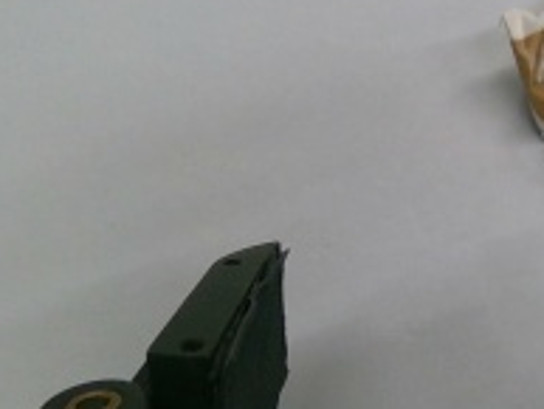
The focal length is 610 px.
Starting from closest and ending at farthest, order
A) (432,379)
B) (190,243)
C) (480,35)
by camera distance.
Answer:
(432,379), (190,243), (480,35)

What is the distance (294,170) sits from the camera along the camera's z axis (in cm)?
14.3

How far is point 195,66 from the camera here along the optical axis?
0.160 metres

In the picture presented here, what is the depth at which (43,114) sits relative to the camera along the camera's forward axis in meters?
0.157

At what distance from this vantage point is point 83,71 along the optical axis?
16.2 cm

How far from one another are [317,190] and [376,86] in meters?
0.033

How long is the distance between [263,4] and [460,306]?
0.316 ft

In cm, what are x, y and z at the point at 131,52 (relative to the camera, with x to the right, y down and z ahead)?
(-3.4, -3.7, 16.4)

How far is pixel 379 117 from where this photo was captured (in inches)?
5.83

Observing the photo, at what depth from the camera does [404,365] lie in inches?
4.67

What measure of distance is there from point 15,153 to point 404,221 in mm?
90

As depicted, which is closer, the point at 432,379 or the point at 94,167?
the point at 432,379

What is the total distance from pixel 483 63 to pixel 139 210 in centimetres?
9.2

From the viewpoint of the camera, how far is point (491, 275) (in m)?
0.125

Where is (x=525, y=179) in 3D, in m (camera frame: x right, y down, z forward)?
(0.059, -0.006, 0.136)

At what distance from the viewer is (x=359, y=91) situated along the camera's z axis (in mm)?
152

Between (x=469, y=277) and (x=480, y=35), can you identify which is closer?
(x=469, y=277)

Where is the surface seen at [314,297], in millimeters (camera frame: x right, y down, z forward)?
(9, 20, 128)

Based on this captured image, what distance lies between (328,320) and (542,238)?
0.168 ft

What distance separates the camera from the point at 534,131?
142mm

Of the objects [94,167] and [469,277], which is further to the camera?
[94,167]

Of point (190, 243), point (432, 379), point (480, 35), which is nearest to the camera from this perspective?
point (432, 379)

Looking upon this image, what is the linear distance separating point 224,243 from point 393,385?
47 mm
